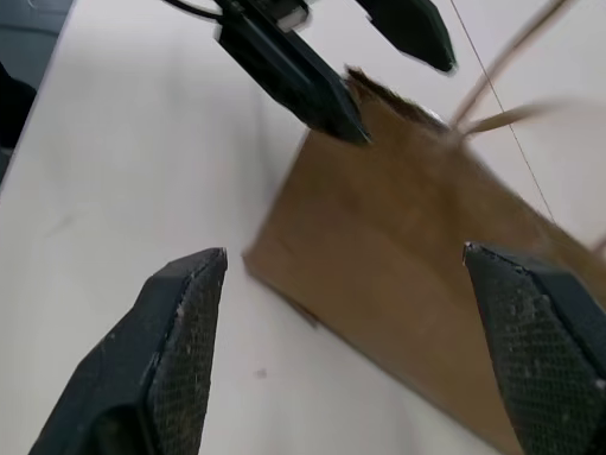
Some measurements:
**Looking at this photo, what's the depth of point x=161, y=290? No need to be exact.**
8 centimetres.

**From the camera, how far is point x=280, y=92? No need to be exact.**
20 centimetres.

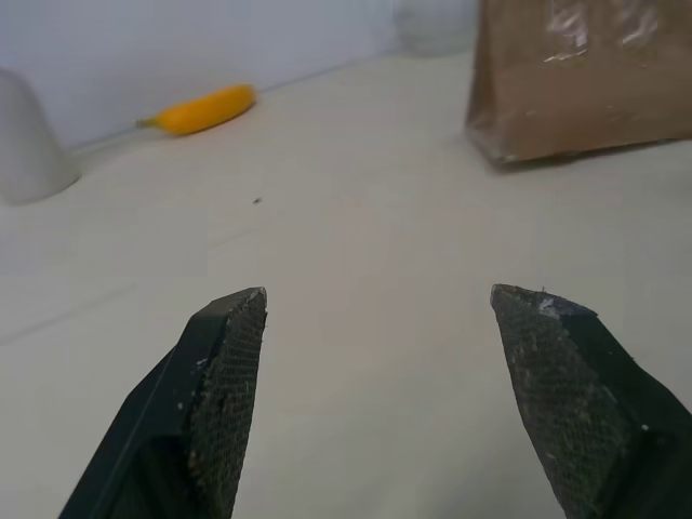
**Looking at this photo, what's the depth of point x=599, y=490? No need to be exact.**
6 centimetres.

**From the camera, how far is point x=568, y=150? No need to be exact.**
31 centimetres.

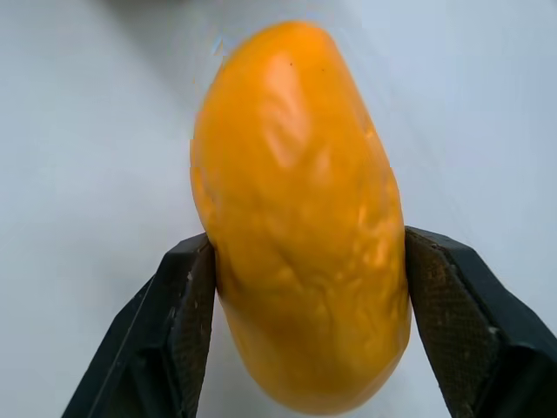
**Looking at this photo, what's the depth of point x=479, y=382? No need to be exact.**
6 centimetres.

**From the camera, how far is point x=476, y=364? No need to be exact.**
6 centimetres.

